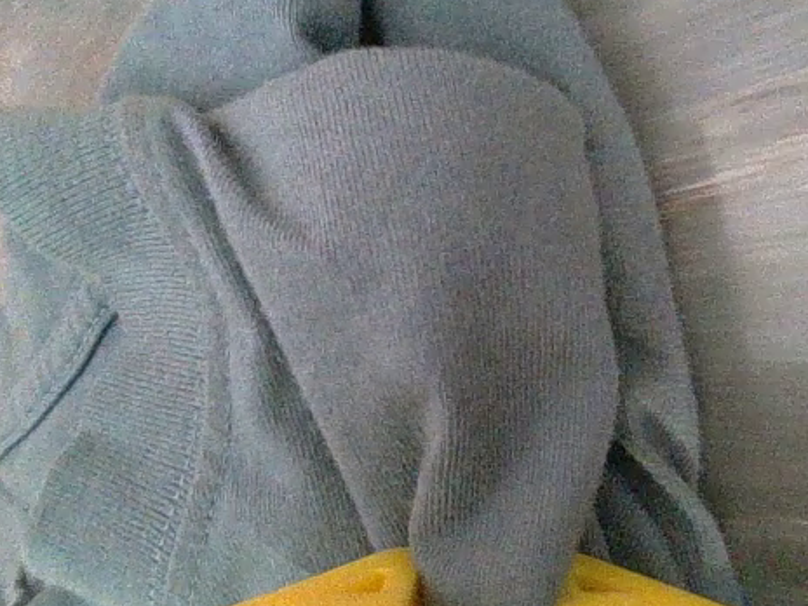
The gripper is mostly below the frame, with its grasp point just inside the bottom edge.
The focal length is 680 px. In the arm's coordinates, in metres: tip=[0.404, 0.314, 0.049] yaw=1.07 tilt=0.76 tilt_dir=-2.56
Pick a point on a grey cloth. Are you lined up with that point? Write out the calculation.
Grey cloth: pixel (340, 310)
Where the gripper would land if lowered straight down: (586, 518)
Offset right in the picture: about -0.020 m
Offset up in the picture: about 0.037 m
Picture right, in the arm's axes = (cos(yaw), sin(yaw)) = (cos(1.07), sin(1.07)) = (0.480, 0.877)
Picture up, in the arm's axes = (-sin(yaw), cos(yaw)) = (-0.877, 0.480)
Move = offset right * picture right + offset up * picture up = -0.020 * (0.480, 0.877) + 0.037 * (-0.877, 0.480) = (-0.042, 0.000) m
Goal = tip + move = (0.404, 0.314) + (-0.042, 0.000) = (0.362, 0.314) m
Length of the move = sqrt((-0.042)^2 + 0.000^2) = 0.042 m
Lined up (within 0.02 m)? 0.042 >= 0.02, so no
